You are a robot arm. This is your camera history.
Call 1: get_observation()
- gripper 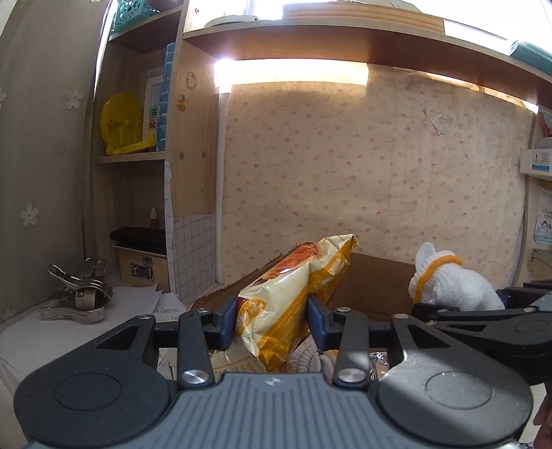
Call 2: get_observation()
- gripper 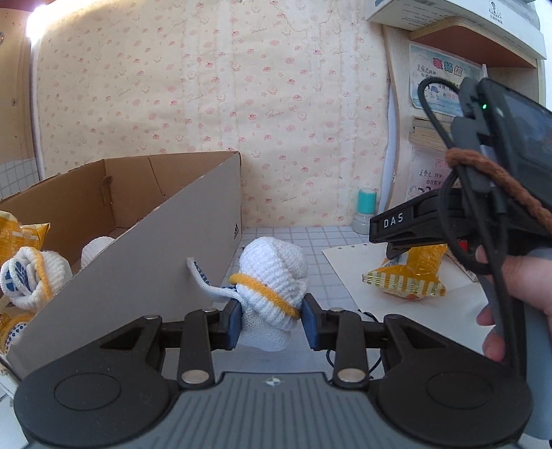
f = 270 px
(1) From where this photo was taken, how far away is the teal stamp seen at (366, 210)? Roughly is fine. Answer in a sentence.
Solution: The teal stamp seen at (366, 210) is at a depth of 36 centimeters.
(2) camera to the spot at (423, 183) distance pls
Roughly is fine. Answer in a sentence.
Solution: The spot at (423, 183) lies at roughly 35 centimeters from the camera.
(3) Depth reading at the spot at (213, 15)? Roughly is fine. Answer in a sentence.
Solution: The camera's distance to the spot at (213, 15) comes out to 26 centimeters.
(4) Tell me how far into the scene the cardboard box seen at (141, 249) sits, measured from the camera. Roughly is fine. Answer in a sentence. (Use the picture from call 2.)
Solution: In camera coordinates, the cardboard box seen at (141, 249) has a depth of 12 centimeters.
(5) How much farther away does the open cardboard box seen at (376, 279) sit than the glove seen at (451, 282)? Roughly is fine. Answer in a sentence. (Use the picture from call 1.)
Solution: Relative to the camera, the open cardboard box seen at (376, 279) is deeper than the glove seen at (451, 282) by 26 centimeters.
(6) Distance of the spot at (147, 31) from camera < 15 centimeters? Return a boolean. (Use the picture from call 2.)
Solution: False
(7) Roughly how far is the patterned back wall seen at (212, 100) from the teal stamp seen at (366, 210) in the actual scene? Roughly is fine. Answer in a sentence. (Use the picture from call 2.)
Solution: A straight line from the patterned back wall seen at (212, 100) to the teal stamp seen at (366, 210) would be 26 centimeters long.
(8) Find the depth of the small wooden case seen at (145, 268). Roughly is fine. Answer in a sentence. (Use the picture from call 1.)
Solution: The camera sees the small wooden case seen at (145, 268) at a depth of 45 centimeters.
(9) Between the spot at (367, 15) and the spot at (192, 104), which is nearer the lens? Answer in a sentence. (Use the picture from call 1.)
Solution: Between the spot at (192, 104) and the spot at (367, 15), the one closer to the camera is the spot at (367, 15).
